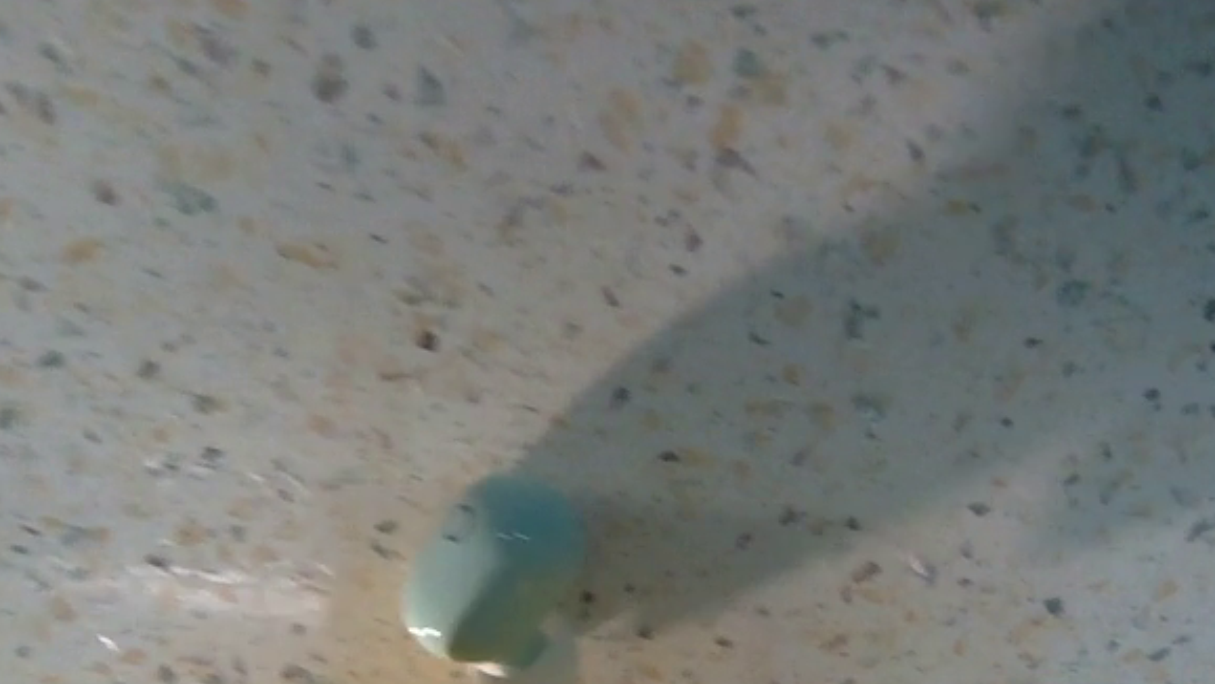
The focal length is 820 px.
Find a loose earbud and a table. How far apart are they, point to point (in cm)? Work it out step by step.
Loose earbud: pixel (494, 567), depth ~ 8.2 cm
Table: pixel (960, 179), depth ~ 8.9 cm
Difference across the image ~ 6.5 cm
Depth difference = 8.9 - 8.2 = 0.7 cm
Straight-line distance = sqrt(difference across the image**2 + depth difference**2) = sqrt(6.5**2 + 0.7**2) = 6.5 cm
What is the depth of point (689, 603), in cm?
9.9
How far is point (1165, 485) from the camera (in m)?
0.101
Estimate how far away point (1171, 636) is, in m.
0.106
